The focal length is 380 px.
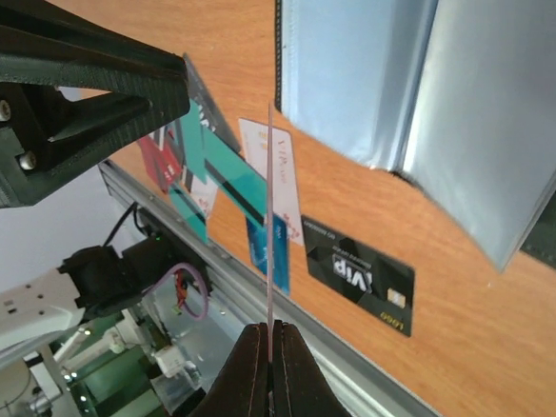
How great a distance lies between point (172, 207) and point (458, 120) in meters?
0.396

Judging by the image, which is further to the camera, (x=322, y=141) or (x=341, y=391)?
(x=341, y=391)

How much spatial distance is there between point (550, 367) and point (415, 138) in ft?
0.361

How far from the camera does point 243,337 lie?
83 mm

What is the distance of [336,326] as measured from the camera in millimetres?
278

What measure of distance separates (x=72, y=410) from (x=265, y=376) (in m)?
1.084

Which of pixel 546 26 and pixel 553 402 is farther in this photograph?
pixel 553 402

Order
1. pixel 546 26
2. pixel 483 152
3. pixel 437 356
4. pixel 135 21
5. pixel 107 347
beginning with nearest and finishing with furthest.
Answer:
pixel 546 26 → pixel 483 152 → pixel 437 356 → pixel 135 21 → pixel 107 347

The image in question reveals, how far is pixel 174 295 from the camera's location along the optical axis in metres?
0.691

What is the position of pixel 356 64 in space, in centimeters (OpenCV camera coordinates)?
(3.1, -5.7, 14.9)

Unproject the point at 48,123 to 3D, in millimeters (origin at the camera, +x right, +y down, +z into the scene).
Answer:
(-98, -36, 156)

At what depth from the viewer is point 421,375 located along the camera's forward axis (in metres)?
0.226

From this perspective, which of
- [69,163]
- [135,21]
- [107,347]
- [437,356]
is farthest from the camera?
[107,347]

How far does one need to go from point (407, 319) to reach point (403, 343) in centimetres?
2.3

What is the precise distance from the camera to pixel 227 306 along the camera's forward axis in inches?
18.03

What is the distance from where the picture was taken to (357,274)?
23.0cm

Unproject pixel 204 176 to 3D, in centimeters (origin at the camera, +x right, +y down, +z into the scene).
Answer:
(-6.9, -3.0, 34.8)

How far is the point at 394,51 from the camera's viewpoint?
13.5 cm

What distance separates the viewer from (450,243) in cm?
16.6

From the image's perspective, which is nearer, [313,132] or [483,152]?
[483,152]

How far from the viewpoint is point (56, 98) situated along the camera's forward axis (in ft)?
0.517

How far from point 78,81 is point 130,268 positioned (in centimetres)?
40.0

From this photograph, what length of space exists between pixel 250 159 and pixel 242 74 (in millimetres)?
61
